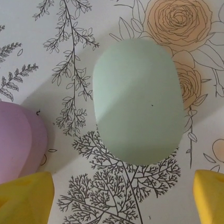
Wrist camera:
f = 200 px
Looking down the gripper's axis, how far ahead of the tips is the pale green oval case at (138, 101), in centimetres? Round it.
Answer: About 1 centimetre.
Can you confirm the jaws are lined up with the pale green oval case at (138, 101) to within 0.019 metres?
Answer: no
